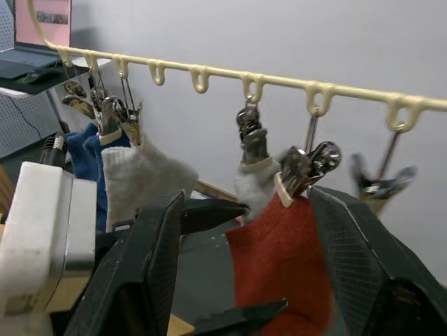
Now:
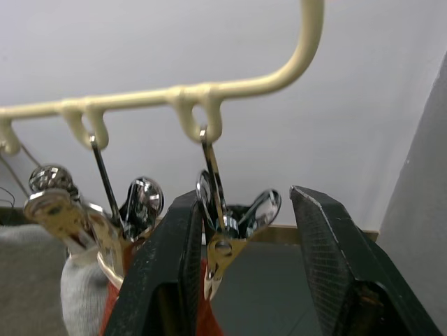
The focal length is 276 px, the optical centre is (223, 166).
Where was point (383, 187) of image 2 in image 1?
out of view
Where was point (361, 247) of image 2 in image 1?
on the gripper
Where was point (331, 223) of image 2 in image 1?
on the gripper
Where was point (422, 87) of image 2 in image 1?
out of view
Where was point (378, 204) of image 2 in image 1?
out of view
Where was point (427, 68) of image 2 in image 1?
out of view
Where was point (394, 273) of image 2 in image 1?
on the gripper
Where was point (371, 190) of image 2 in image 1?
out of view
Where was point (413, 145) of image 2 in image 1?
out of view
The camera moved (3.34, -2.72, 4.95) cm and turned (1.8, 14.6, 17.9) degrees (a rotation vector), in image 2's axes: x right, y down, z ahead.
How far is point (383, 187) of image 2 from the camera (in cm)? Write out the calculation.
Match in image 1: out of view, so can't triangulate
Depth by eye ≈ 85.8 cm
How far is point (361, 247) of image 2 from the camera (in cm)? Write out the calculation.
Match in image 1: it moves with the camera, so can't triangulate
Depth by eye ≈ 6.6 cm
